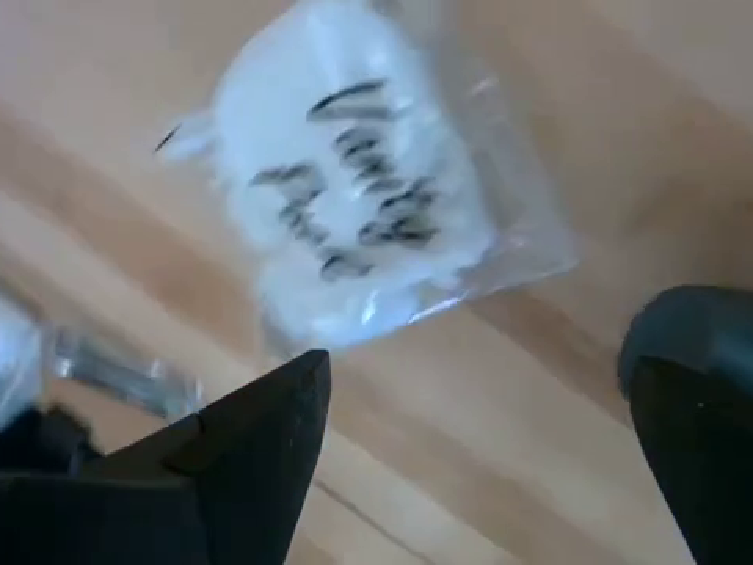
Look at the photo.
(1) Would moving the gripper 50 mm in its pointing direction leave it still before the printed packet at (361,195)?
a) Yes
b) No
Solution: b)
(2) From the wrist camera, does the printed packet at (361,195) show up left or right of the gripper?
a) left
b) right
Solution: a)
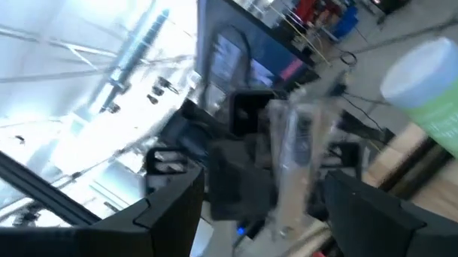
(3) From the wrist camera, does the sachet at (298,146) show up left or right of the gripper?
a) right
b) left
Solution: a)
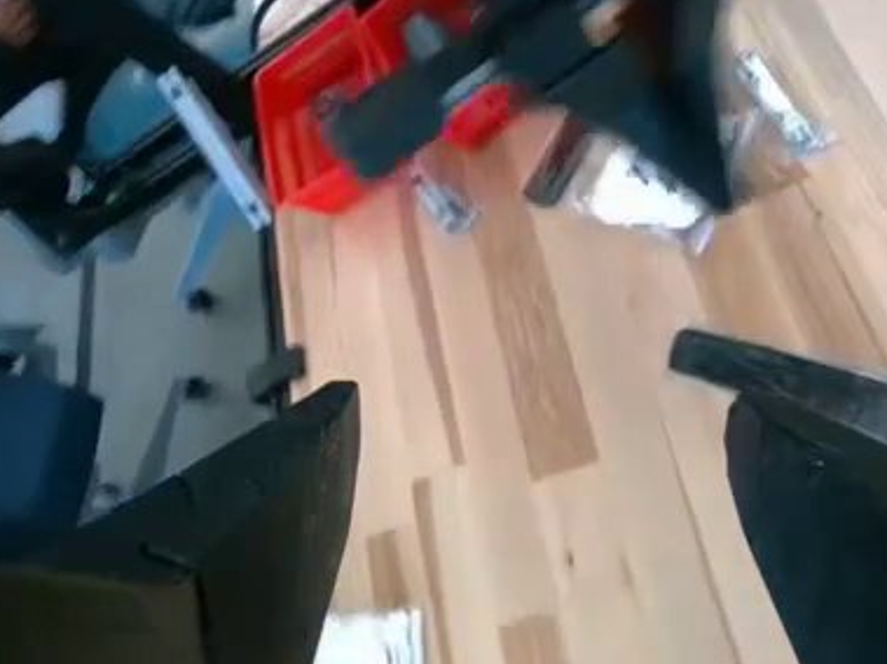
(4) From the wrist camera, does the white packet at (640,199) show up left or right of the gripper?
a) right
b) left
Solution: a)
